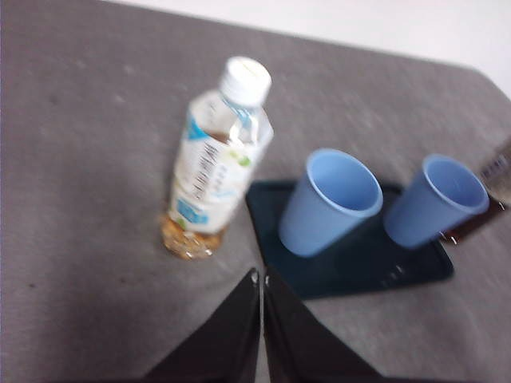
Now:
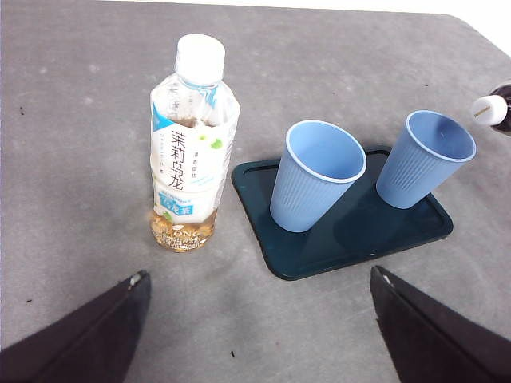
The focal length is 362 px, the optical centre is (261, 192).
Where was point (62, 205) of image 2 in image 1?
[79, 196]
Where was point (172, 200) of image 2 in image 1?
[189, 208]
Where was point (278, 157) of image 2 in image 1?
[292, 180]
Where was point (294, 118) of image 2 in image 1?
[312, 145]
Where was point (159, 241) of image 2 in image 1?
[166, 245]
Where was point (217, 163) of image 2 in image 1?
[241, 179]
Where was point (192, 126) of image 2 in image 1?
[225, 142]
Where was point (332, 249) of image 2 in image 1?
[333, 278]
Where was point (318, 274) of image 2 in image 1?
[317, 301]
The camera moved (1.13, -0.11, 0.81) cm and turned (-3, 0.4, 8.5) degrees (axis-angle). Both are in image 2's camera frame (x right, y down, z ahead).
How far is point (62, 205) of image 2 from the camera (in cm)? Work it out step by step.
Same point in image 1: (79, 196)
Lens distortion: small
Corrected for the turn = (79, 196) rotated by (3, -0.4, -8.5) degrees = (77, 204)
Parallax in x = 77 - 62 = 15 px
Pixels from centre = 77 - 261 = -184 px
Depth = (focal length * move right - pixels from centre * move ahead) / parallax = (362 * 1.13 - (-184) * 0.81) / 15 = (409.06 - (-149.04)) / 15 = 558.1 / 15 = 37.2 cm
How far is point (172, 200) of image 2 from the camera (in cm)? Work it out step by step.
Same point in image 1: (189, 208)
Lens distortion: small
Corrected for the turn = (189, 208) rotated by (3, -0.4, -8.5) degrees = (188, 200)
Parallax in x = 188 - 172 = 16 px
Pixels from centre = 188 - 261 = -73 px
Depth = (focal length * move right - pixels from centre * move ahead) / parallax = (362 * 1.13 - (-73) * 0.81) / 16 = (409.06 - (-59.13)) / 16 = 468.19 / 16 = 29.3 cm
